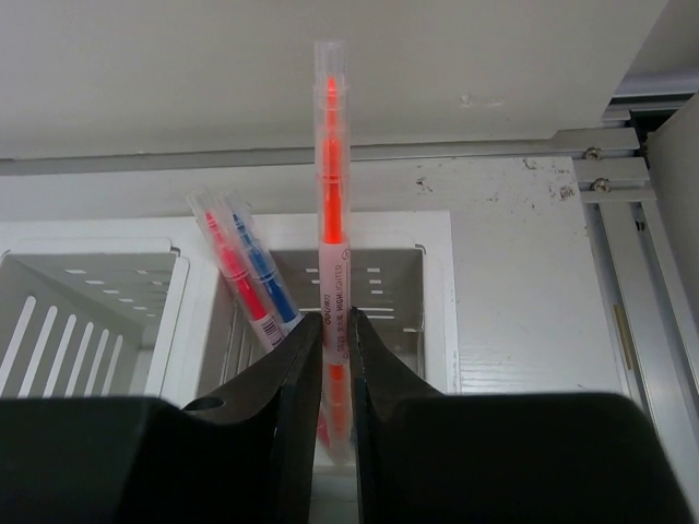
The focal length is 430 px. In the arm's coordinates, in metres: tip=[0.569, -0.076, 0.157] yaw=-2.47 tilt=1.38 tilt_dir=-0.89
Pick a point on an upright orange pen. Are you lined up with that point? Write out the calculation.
Upright orange pen: at (331, 164)
Where the gripper would land, going straight down: (336, 320)
Gap right in the picture ≈ 0.003 m
Gap up in the picture ≈ 0.038 m
Picture right, in the arm's axes = (cos(yaw), sin(yaw)) = (cos(-2.47), sin(-2.47)) = (-0.783, -0.622)
Picture up, in the arm's axes = (-sin(yaw), cos(yaw)) = (0.622, -0.783)
Move = gap right · picture right + gap up · picture up = 0.003 · (-0.783, -0.622) + 0.038 · (0.622, -0.783) = (0.021, -0.032) m
New position = tip + move = (0.569, -0.076) + (0.021, -0.032) = (0.590, -0.108) m
Distance to move = √(0.021² + (-0.032)²) = 0.038 m
Lined up (within 0.02 m)? 0.038 ≥ 0.02, so no
